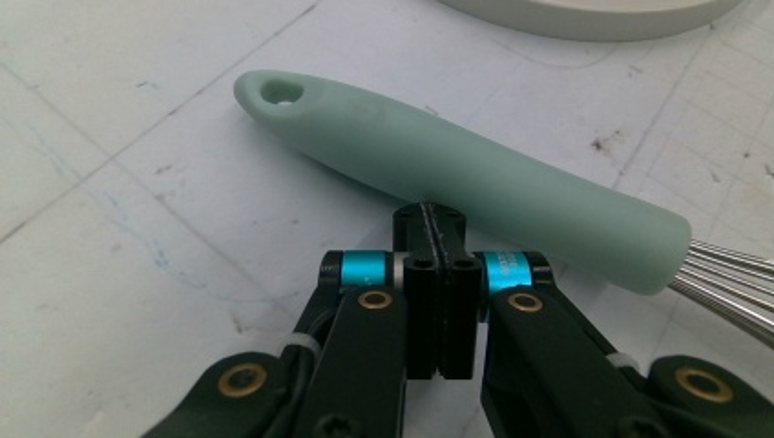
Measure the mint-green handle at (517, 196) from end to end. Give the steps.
True size: about 13.0 cm
Opposite edges: (236, 83), (679, 262)
Size in the image = sqrt((679 - 236)^2 + (262 - 83)^2) = 478 px
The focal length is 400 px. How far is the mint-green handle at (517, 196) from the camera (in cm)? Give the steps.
Distance from the camera = focal length * true size / size in the image = 400 * 13.0 / 478 = 10.9 cm
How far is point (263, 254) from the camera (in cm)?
11.3
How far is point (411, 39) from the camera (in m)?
0.148
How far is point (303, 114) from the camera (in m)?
0.112
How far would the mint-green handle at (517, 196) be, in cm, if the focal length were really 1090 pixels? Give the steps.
Distance from the camera = focal length * true size / size in the image = 1090 * 13.0 / 478 = 29.6 cm
